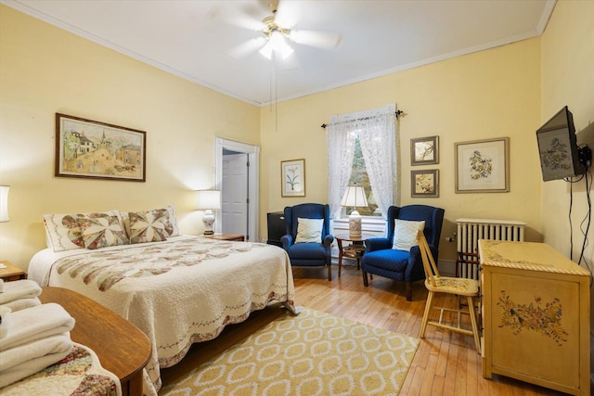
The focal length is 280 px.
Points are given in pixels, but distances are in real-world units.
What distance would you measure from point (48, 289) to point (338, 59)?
12.6 ft

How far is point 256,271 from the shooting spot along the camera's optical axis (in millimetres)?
2398

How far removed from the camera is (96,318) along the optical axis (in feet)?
3.23

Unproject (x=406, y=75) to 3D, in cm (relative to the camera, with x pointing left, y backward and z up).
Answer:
(-159, -403, 179)

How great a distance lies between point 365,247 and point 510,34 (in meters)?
3.09

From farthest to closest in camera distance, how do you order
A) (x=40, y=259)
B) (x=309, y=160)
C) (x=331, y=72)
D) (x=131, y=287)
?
(x=309, y=160) → (x=331, y=72) → (x=40, y=259) → (x=131, y=287)

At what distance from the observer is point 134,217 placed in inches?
126

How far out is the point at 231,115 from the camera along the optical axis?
499 cm

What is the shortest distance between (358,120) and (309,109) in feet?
3.29

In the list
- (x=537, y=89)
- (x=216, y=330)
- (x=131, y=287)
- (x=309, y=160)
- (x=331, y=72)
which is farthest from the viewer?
(x=309, y=160)

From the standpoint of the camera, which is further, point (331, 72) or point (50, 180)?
point (331, 72)

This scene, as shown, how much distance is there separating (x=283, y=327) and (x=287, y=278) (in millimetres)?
438

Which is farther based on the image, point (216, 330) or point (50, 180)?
point (50, 180)

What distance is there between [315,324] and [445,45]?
3.65 meters

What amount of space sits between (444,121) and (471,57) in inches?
33.4

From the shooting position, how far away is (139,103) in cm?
371

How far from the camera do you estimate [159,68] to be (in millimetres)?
3902

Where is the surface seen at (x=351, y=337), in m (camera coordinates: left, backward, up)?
(-0.45, -2.31, -1.17)

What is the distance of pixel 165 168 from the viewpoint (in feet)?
13.1

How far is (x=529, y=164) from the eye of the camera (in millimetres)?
3275

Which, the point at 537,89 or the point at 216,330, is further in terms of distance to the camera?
the point at 537,89

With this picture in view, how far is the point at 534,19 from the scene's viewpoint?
2.98 meters

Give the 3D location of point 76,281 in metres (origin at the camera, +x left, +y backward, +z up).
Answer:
(1.57, -1.96, -0.59)
